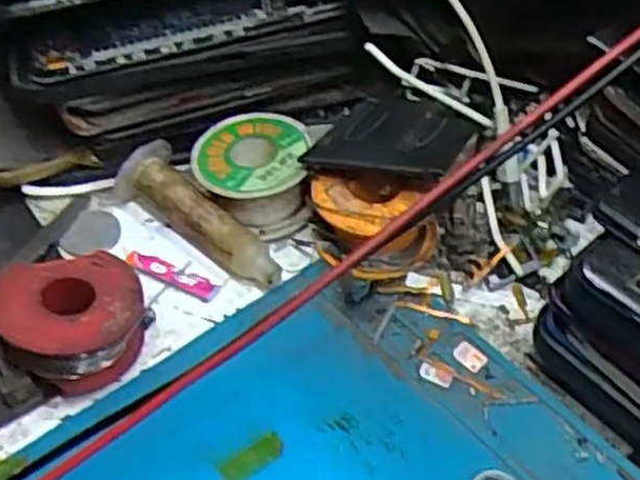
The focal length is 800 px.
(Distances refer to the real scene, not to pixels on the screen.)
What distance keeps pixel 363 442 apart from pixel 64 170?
19.4 centimetres

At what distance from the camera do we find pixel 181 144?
39.0cm

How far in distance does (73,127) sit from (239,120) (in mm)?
74

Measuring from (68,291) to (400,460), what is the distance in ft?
0.452

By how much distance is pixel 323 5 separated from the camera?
0.376 metres

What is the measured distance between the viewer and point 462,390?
1.005 ft

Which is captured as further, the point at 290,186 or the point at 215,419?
the point at 290,186

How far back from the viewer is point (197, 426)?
0.969ft

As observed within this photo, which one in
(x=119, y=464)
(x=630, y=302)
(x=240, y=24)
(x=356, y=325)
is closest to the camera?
(x=630, y=302)

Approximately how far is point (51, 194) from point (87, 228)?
0.030 metres

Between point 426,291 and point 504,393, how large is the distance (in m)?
0.055

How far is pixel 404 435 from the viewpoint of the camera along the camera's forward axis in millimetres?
292

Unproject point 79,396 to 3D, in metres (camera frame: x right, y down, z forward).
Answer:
(-0.091, 0.059, 0.305)

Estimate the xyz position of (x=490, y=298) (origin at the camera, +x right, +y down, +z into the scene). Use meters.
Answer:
(0.072, 0.025, 0.337)

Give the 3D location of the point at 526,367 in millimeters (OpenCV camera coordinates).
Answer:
(82, 51, 315)

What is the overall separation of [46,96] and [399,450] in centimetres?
21.7

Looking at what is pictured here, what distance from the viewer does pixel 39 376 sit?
0.299 metres

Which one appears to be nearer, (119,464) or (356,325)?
(119,464)

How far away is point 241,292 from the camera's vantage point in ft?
1.121

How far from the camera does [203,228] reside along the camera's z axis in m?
0.346

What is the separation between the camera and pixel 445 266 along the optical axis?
13.82 inches

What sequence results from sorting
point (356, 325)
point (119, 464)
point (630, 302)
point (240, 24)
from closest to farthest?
point (630, 302), point (119, 464), point (356, 325), point (240, 24)

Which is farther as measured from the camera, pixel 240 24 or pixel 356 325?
pixel 240 24
